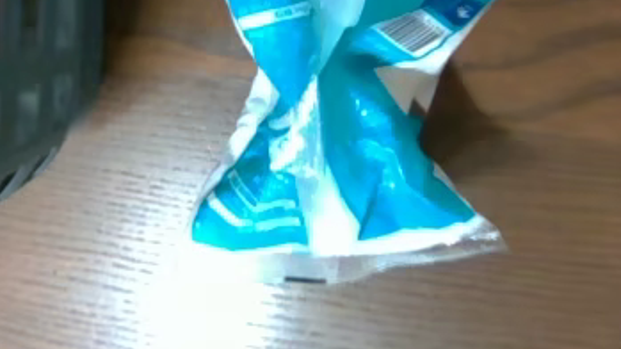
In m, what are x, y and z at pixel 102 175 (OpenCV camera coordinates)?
(-0.096, 0.000, 0.270)

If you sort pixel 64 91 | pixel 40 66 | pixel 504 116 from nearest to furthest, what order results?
1. pixel 40 66
2. pixel 64 91
3. pixel 504 116

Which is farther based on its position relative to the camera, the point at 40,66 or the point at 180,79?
the point at 180,79

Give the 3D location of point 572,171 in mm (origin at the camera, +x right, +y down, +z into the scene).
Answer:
(106, -1, 234)

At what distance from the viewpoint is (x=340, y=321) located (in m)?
0.27

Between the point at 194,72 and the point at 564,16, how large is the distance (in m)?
0.15

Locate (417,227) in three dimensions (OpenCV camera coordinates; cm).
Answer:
(3.8, 1.8, 20.8)

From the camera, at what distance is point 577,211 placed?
0.780 ft

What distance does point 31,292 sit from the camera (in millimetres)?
292

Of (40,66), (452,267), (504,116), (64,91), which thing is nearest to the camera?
(40,66)

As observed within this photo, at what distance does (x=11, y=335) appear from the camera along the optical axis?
0.30m

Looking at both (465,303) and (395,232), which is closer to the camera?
(395,232)

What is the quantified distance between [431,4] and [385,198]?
0.228ft

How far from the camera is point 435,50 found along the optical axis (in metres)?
0.20

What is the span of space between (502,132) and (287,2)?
10.9cm

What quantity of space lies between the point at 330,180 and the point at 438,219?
0.137 ft

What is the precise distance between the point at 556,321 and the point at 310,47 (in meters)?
0.16

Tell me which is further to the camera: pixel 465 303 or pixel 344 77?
pixel 465 303

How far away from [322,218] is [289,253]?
0.02 m

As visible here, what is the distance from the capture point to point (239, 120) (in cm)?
22.9

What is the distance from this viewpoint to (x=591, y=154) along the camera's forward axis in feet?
0.76

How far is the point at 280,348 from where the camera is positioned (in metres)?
0.28

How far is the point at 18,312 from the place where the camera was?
29.7 centimetres
